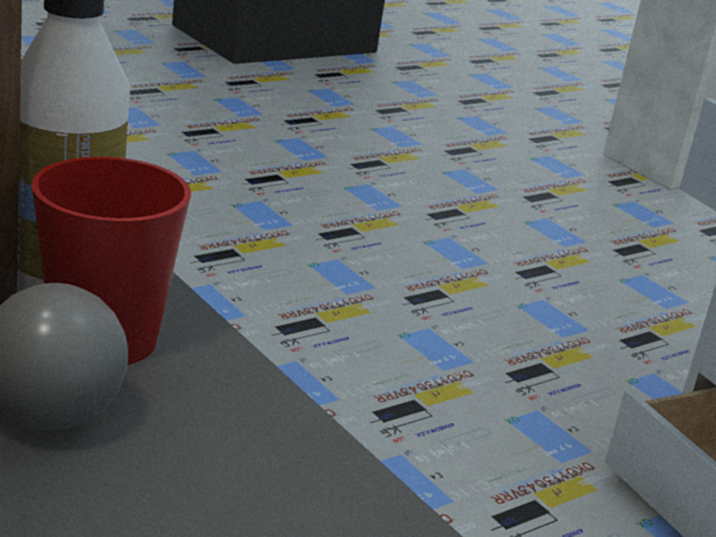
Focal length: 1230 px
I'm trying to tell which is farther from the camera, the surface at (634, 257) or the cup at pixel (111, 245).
surface at (634, 257)
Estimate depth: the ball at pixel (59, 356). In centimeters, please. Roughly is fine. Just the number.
53
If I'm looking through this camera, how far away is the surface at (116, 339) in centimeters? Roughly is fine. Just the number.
55
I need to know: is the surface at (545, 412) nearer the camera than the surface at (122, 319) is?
no
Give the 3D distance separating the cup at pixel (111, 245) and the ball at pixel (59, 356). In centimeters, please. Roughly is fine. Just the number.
7
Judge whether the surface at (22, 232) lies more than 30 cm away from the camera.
yes
